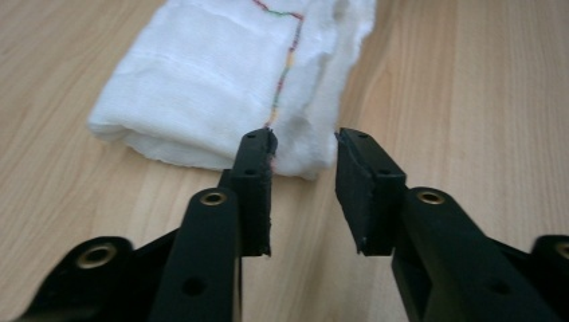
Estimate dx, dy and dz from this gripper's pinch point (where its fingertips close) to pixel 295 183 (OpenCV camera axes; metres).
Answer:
(-0.004, 0.005, 0.040)

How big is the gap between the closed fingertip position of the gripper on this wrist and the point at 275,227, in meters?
0.043

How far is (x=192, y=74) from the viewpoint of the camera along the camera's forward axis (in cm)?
15.5

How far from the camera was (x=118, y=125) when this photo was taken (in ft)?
0.498

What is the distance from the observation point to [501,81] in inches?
6.68

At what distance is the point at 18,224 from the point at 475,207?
0.239 m

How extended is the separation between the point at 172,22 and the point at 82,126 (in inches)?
3.54

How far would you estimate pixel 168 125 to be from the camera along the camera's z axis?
14.6 centimetres

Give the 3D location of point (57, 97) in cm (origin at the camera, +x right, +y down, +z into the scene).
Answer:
(-16.0, -4.5, 20.4)

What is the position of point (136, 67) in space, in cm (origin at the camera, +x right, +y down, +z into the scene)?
(-8.1, -5.1, 15.9)

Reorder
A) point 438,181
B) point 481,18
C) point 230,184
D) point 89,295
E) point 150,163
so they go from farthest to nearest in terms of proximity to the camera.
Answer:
point 481,18, point 150,163, point 438,181, point 230,184, point 89,295

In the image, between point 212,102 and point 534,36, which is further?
point 534,36

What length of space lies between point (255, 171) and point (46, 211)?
0.495 feet

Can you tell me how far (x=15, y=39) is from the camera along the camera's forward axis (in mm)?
242

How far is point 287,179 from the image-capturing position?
0.154m

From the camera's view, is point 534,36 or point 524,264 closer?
point 524,264

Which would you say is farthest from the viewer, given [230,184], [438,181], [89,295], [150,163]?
[150,163]

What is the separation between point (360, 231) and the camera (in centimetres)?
8.6

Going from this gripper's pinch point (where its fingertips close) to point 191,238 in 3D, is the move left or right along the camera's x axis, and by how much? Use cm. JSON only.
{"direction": "left", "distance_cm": 3.0}

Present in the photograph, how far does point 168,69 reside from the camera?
15.6 cm

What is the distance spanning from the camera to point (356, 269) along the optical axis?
0.129 metres

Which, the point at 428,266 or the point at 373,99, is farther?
the point at 373,99

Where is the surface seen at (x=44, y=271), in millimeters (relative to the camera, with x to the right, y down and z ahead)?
(-120, 56, 145)

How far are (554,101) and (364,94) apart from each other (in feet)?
0.337

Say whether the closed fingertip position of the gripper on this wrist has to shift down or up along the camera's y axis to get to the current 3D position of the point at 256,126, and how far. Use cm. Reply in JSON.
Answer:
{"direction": "up", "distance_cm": 2.3}

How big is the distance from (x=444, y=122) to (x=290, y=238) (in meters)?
0.106

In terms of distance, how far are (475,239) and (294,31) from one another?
0.505ft
